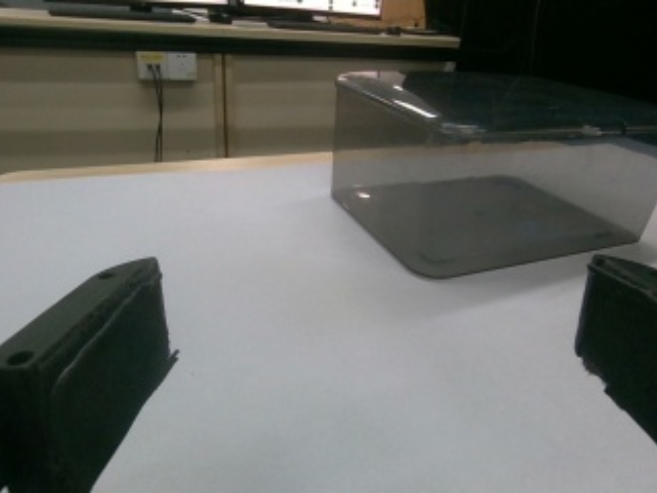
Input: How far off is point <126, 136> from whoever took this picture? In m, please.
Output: 1.378
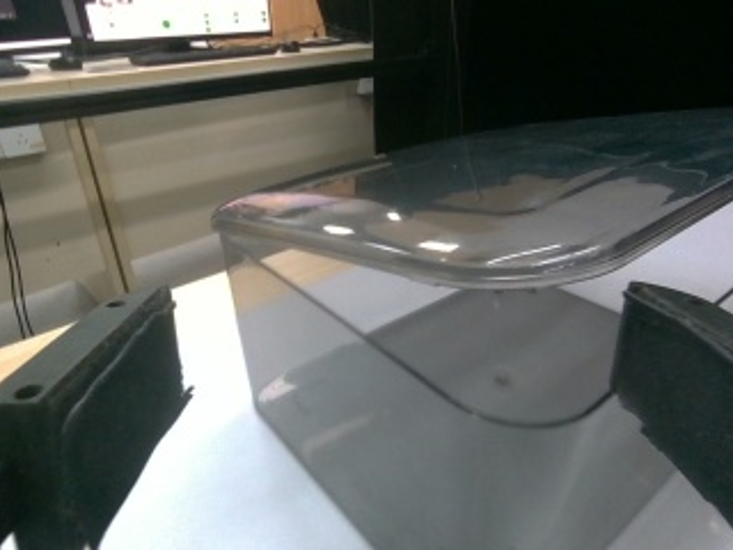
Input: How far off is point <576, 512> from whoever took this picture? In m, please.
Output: 0.144
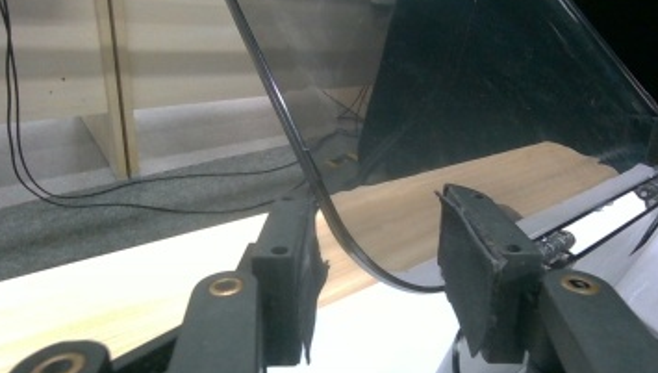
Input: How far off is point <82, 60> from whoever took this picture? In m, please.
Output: 1.055
